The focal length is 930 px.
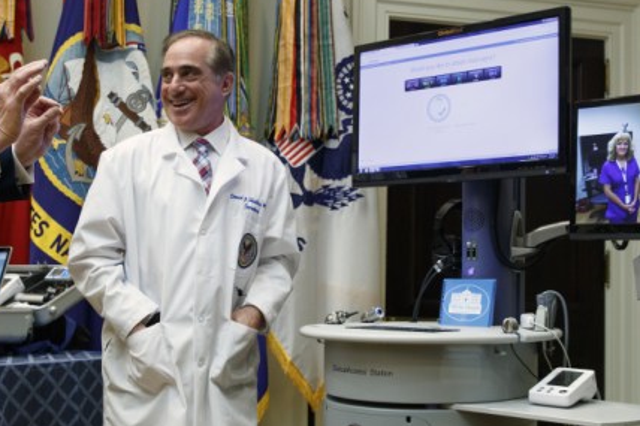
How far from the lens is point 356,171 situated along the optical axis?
2420 millimetres

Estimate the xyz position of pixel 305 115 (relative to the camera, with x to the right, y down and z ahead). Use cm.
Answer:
(-5, -33, 321)

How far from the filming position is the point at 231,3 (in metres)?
3.18

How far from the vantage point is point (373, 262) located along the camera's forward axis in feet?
10.8

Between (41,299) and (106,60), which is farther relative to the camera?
(106,60)

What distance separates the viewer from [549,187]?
381 centimetres

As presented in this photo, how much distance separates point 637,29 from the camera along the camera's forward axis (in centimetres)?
398

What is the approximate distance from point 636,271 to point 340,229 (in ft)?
4.08

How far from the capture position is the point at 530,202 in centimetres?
376

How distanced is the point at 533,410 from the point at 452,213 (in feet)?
6.34

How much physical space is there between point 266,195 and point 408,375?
56 cm

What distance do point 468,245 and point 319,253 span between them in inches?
42.9

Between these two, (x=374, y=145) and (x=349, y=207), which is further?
(x=349, y=207)

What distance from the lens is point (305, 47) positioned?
3.24 metres

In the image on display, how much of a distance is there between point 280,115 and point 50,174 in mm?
802

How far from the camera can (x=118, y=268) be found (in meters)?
2.06

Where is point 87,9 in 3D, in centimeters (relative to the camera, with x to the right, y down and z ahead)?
(-77, -68, 307)

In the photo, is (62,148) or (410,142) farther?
(62,148)

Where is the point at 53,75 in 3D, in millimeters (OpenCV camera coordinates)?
(-885, -456, 3047)

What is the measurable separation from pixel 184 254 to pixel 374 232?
1326 millimetres

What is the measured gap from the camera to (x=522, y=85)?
85.4 inches
